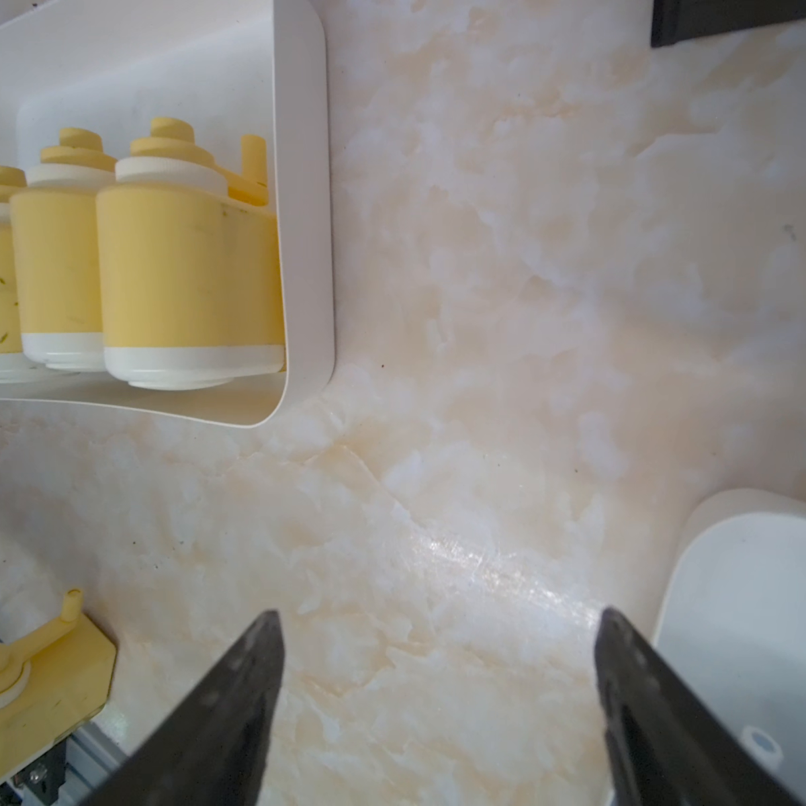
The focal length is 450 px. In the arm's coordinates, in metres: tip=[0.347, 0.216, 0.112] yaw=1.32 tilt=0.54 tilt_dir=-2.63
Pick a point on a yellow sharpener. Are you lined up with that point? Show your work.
Yellow sharpener: at (21, 695)
Going straight down, the gripper lands at: (537, 500)
Offset right in the image ≈ -0.290 m
Offset up in the image ≈ -0.133 m
Image right, in the arm's axes = (cos(yaw), sin(yaw)) = (cos(1.32), sin(1.32)) = (0.248, 0.969)
Image up, in the arm's axes = (-sin(yaw), cos(yaw)) = (-0.969, 0.248)
Move = offset right × image right + offset up × image up = -0.290 × (0.248, 0.969) + (-0.133) × (-0.969, 0.248) = (0.057, -0.314) m
Goal = tip + move = (0.347, 0.216) + (0.057, -0.314) = (0.404, -0.098) m
Distance to move = √(0.057² + (-0.314)²) = 0.319 m
Lined up (within 0.02 m)? 0.319 ≥ 0.02, so no
